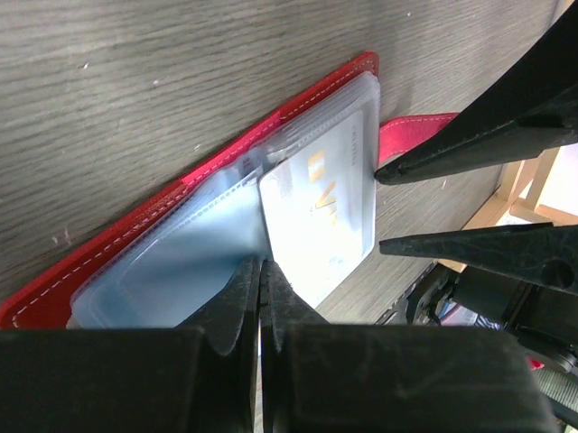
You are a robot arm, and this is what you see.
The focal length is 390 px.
> Please compare the point at (24, 210) and the point at (205, 202) and say which is nearer to the camera.
The point at (24, 210) is in front.
> Depth estimate for the card holder at (98, 265), please. Use millimeters.
102 mm.
> please estimate depth for the point at (489, 57)
Use millimeters.
Close to 276 mm.
